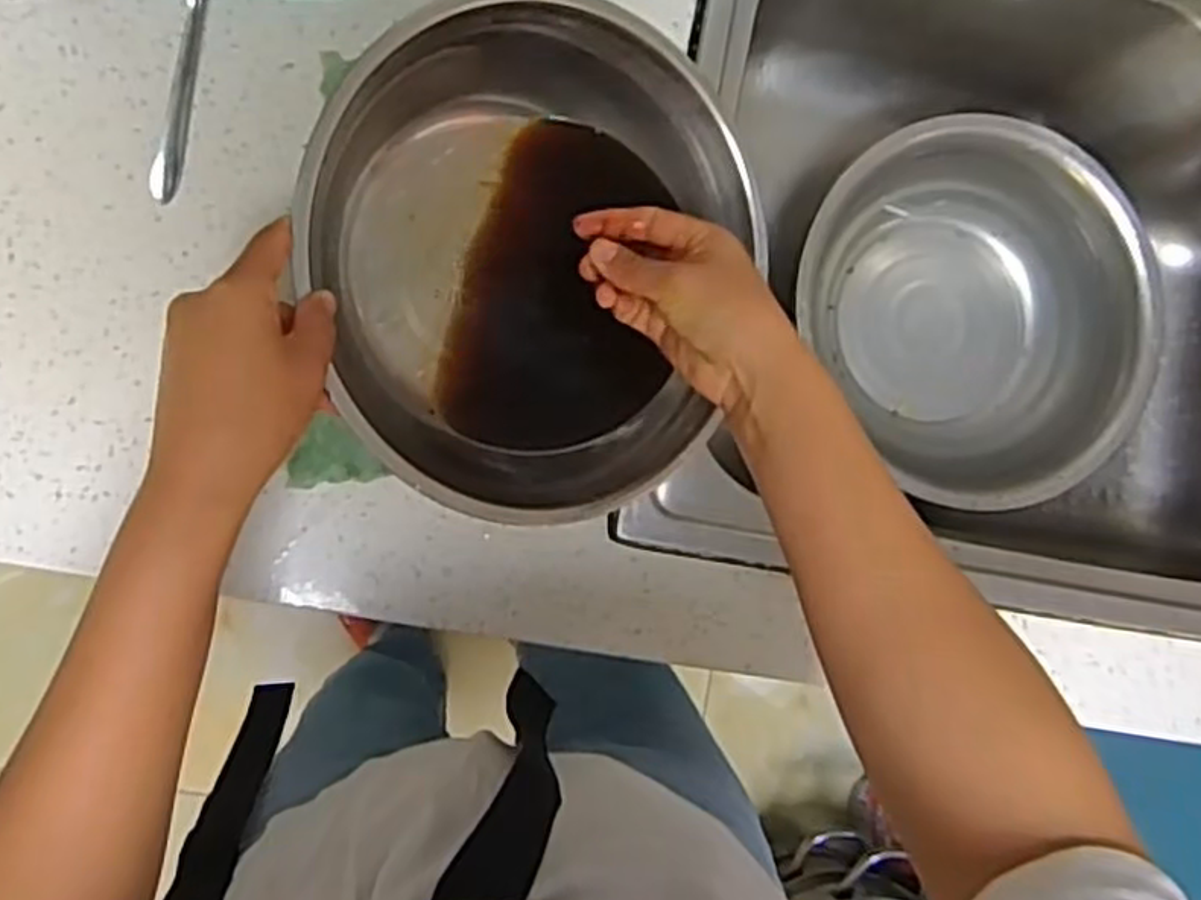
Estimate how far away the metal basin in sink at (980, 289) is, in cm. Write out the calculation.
Endpoints: (978, 113), (978, 512)
True span ≈ 30.6 cm
Apparent span = 512 − 113 = 399 px
Focal length ≈ 980 px
Distance from the camera = focal length × true span / apparent span = 980 × 30.6 / 399 = 75.2 cm
